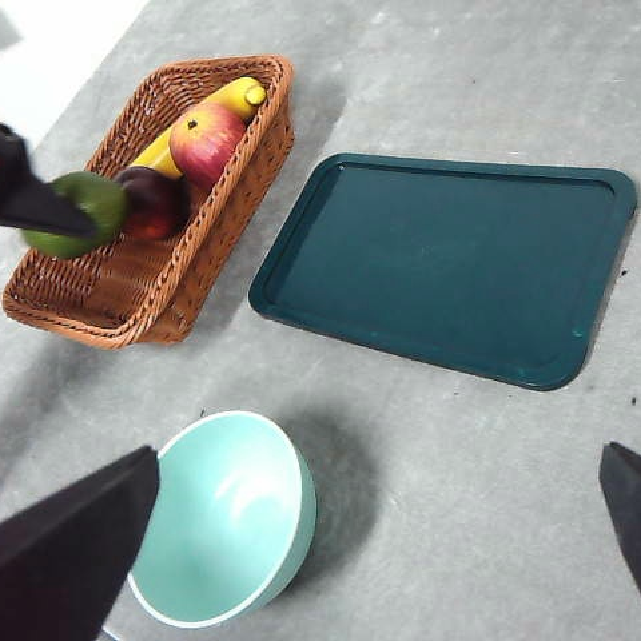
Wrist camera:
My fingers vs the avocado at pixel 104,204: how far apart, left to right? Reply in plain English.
0.217 m to the left or so.
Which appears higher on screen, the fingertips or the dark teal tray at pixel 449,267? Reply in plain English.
The dark teal tray at pixel 449,267 is higher in the picture.
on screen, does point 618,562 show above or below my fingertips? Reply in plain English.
Point 618,562 appears below the fingertips in the 2D image.
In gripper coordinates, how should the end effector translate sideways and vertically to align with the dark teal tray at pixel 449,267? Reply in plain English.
You'd move 0.050 m to the right and 0.049 m down.
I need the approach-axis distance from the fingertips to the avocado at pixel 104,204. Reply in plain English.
0.375 m from the fingertips.
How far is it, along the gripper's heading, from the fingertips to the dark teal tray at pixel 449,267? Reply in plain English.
The dark teal tray at pixel 449,267: 0.308 m.
